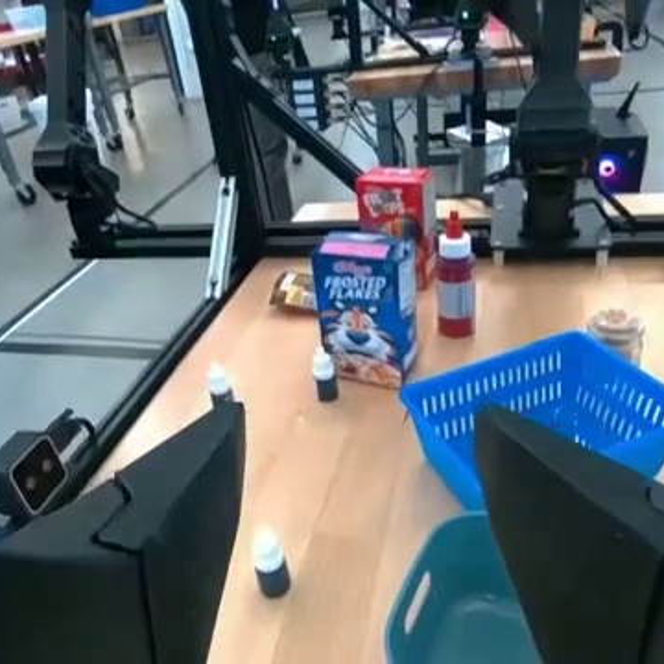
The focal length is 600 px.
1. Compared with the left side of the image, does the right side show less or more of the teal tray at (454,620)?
More.
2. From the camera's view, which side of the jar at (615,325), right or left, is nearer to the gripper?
Left.
